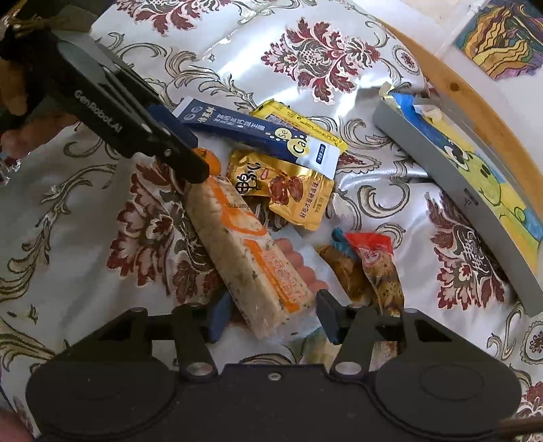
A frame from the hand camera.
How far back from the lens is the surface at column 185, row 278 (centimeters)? 14.4 centimeters
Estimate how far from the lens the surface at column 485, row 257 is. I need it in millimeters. 224 millimeters
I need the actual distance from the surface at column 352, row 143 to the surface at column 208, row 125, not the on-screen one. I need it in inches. 7.2 inches
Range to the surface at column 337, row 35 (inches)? 12.1 inches
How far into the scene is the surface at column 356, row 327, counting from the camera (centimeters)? 7.9 centimeters
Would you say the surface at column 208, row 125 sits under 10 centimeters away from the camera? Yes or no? no
